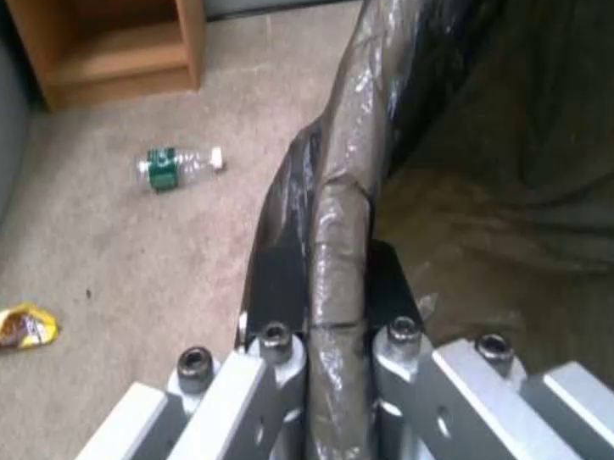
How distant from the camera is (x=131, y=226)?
0.791 metres

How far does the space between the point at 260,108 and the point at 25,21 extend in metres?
0.565

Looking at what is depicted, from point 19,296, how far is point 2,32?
0.497 meters

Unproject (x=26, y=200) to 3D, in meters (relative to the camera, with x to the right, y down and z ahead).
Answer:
(-0.592, -0.047, 0.849)

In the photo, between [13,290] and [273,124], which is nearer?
[13,290]

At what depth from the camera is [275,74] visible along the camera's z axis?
1078mm

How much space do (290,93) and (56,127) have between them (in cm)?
58.2

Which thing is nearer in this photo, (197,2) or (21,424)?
(21,424)

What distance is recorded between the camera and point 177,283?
27.82 inches

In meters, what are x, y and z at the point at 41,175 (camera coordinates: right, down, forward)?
(-0.589, -0.090, 0.892)

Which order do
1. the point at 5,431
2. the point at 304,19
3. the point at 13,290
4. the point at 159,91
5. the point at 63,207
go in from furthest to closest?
the point at 304,19 → the point at 159,91 → the point at 63,207 → the point at 13,290 → the point at 5,431

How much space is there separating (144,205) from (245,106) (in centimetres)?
31.4

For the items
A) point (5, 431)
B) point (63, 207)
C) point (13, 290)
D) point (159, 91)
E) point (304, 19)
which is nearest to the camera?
point (5, 431)

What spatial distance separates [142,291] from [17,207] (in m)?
0.372

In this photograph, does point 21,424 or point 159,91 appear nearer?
point 21,424

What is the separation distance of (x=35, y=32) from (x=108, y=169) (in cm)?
34.1

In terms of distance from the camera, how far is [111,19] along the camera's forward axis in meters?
1.173

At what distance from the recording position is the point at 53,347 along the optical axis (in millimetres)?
646

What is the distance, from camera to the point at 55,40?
1.042m

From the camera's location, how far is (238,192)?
0.831 meters

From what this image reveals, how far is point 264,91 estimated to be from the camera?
3.407 ft

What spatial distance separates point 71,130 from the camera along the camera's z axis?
0.985m

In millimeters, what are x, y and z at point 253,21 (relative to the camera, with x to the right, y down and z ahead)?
(-161, -473, 1261)
